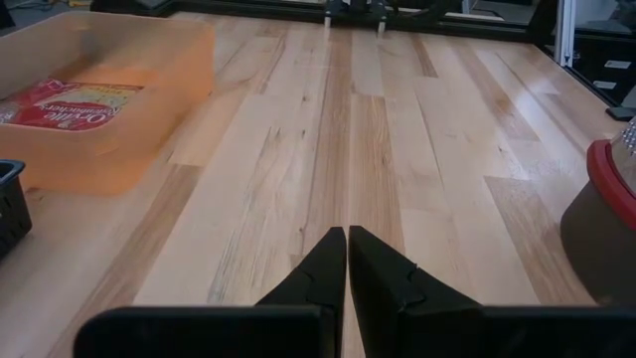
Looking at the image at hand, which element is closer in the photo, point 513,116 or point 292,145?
point 292,145

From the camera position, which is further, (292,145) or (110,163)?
(292,145)

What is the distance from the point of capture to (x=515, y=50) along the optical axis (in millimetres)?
604

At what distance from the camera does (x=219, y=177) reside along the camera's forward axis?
289mm

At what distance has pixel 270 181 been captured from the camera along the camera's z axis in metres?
0.29

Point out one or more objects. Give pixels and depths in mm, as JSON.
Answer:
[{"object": "packet", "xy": [75, 102], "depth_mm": 333}, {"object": "bin", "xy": [150, 130], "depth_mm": 278}]

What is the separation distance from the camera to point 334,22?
0.65 meters

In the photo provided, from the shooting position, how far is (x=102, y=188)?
0.26 m

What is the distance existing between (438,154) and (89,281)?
0.32 m

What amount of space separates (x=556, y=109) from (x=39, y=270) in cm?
57.2

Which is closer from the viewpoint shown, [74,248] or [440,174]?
[74,248]

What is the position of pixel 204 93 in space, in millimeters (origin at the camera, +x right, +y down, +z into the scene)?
(-144, -109, 398)

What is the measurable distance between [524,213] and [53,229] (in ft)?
1.24

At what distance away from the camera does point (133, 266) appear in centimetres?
21.7

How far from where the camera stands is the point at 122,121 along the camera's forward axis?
23.5 centimetres

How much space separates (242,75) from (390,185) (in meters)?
0.27

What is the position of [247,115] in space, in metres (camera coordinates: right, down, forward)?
(-0.083, -0.076, 0.369)

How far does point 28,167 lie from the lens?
24.6cm
